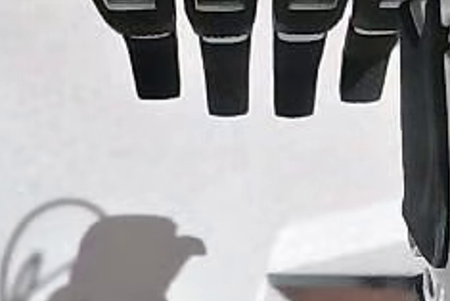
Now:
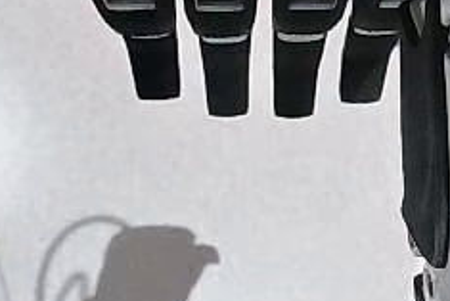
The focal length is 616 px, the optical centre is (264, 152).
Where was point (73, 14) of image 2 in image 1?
out of view
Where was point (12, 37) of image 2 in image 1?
out of view
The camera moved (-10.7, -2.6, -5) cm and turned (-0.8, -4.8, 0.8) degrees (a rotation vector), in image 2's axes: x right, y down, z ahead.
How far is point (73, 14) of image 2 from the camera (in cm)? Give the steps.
In image 1: out of view, so can't triangulate
Depth ≈ 68.7 cm
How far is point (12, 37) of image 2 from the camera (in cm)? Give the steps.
In image 1: out of view, so can't triangulate
Depth ≈ 66.7 cm
